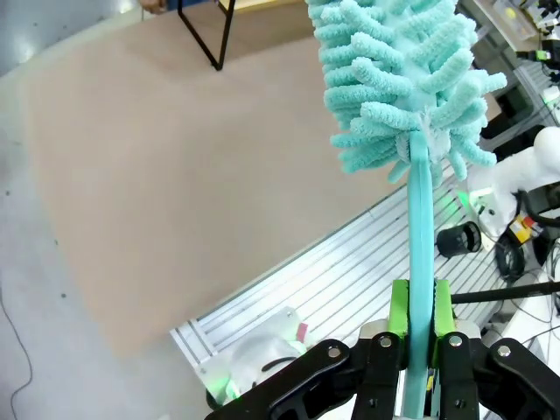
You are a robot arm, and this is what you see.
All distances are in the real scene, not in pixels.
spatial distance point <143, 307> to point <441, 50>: 472 millimetres
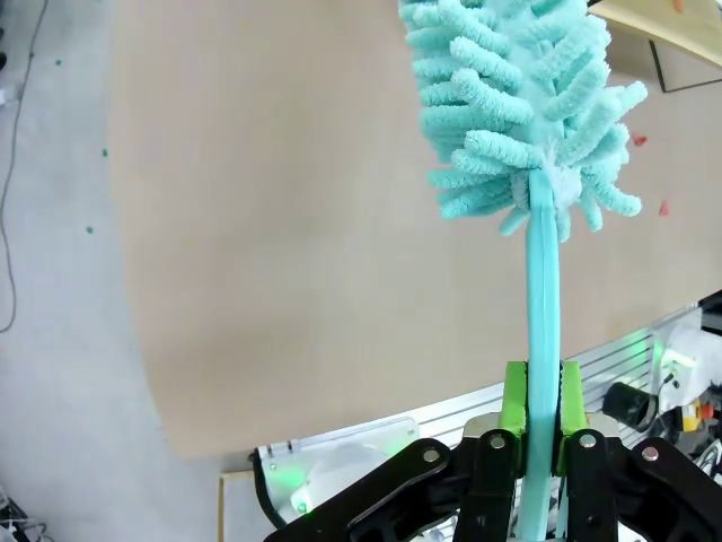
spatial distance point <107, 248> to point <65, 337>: 330 millimetres
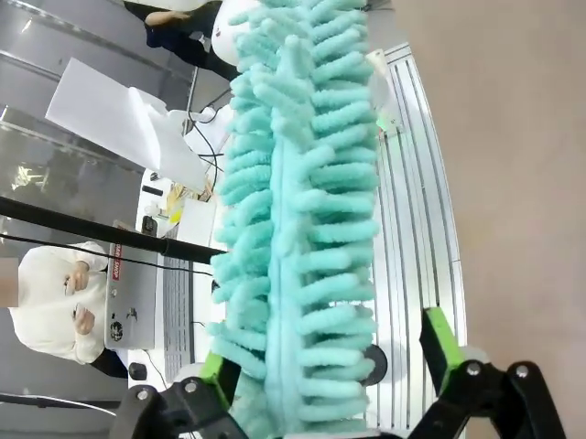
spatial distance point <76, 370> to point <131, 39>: 2953 millimetres
